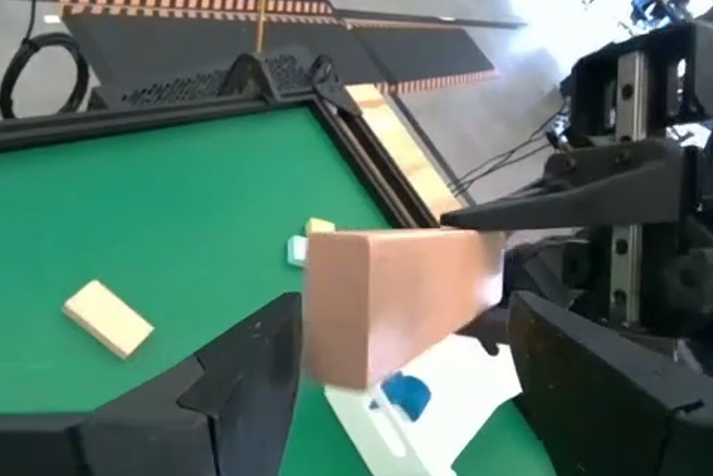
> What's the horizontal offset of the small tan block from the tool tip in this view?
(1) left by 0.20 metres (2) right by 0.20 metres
(1)
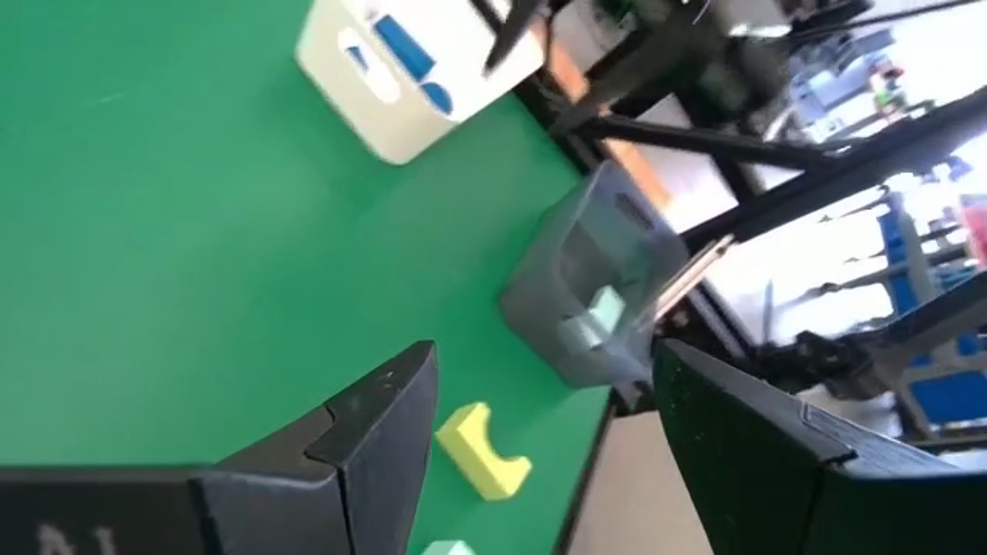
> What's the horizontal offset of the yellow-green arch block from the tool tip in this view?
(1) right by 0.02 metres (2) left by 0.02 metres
(2)
